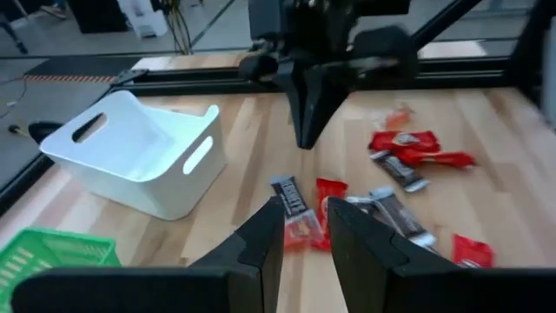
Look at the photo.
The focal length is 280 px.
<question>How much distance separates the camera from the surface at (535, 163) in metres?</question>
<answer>0.340 meters</answer>
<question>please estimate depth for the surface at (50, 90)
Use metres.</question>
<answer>2.582 meters</answer>
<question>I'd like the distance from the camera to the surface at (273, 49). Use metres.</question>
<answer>0.290 meters</answer>
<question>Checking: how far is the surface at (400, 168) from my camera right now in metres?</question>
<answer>0.344 meters</answer>
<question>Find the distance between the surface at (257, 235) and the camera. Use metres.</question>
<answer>0.073 meters</answer>
